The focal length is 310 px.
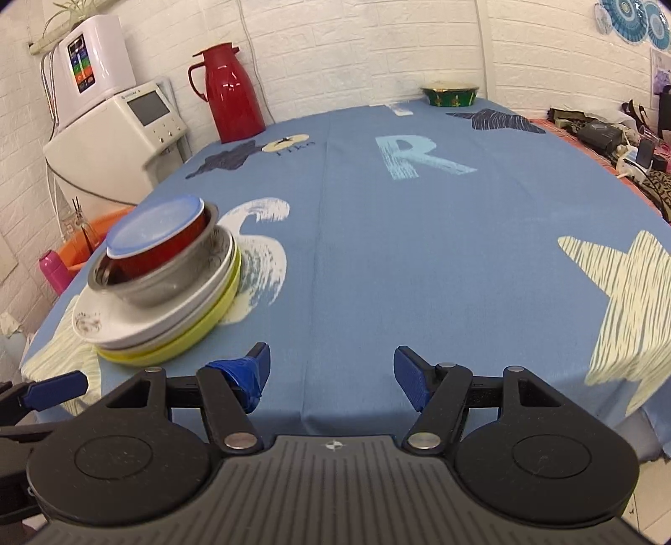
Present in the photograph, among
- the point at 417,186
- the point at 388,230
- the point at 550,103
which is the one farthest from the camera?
the point at 550,103

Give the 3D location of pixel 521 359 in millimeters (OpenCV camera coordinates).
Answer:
(117, 54, 168)

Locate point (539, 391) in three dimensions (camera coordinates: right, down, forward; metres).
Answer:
(0.057, 0.033, 0.070)

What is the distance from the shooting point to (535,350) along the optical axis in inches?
6.66

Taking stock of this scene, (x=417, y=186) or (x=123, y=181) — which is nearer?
(x=417, y=186)

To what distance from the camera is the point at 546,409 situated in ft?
0.19

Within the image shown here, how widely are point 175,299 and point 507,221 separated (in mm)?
318

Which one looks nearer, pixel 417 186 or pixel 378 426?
pixel 378 426

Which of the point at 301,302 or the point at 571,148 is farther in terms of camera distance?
the point at 571,148

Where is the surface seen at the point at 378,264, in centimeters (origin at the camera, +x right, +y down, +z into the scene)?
(3.7, -0.7, 26.4)

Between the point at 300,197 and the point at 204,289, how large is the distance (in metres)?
0.21

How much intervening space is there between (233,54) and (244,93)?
0.13 metres

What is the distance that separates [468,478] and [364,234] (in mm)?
270

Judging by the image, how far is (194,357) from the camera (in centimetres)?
22.3

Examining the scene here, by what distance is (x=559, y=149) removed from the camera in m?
0.39

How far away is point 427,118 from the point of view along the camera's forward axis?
1.998 ft

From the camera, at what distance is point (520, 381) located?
77 millimetres

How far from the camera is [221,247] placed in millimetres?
271

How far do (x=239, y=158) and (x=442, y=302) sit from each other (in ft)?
1.84

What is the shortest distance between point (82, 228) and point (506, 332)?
96.9 cm

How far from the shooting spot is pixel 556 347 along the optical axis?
0.17 m

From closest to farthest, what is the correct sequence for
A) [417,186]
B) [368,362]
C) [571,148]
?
[368,362] → [417,186] → [571,148]

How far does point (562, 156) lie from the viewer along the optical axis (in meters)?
0.37
